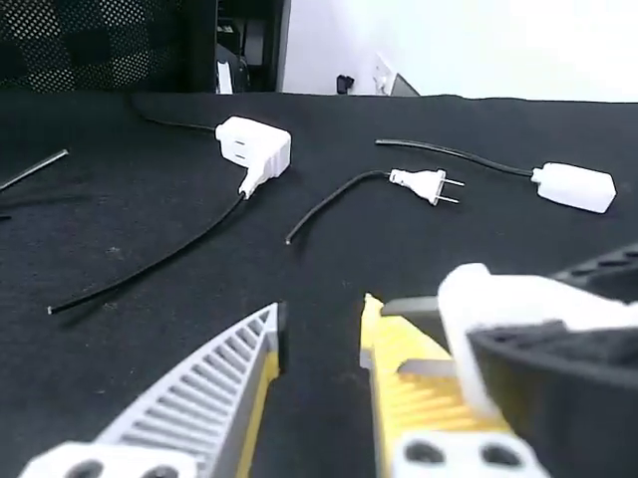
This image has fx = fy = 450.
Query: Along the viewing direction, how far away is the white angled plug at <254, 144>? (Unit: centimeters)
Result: 30.7 centimeters
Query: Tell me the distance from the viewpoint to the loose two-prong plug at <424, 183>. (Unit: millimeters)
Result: 320 millimeters
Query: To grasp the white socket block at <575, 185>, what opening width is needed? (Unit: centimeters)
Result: 3.2 centimeters
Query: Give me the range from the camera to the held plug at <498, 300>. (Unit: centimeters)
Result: 7.2 centimeters
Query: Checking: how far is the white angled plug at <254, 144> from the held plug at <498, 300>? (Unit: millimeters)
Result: 255 millimeters
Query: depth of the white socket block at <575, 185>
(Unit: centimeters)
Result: 33.3 centimeters
